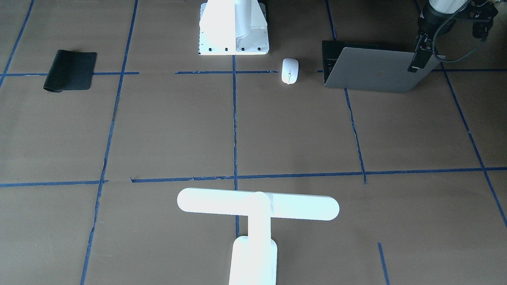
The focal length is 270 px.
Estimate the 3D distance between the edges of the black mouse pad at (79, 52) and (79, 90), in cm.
16.0
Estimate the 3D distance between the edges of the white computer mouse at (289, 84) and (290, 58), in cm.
11.0
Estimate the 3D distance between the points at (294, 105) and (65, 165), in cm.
74.8
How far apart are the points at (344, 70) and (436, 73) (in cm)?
43.7
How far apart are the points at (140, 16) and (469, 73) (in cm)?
130.6
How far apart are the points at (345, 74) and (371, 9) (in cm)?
47.7
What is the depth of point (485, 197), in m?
0.84
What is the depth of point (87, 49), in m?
1.01
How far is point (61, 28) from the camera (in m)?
1.05
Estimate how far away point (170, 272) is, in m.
0.72
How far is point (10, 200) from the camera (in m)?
0.78
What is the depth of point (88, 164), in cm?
83.6
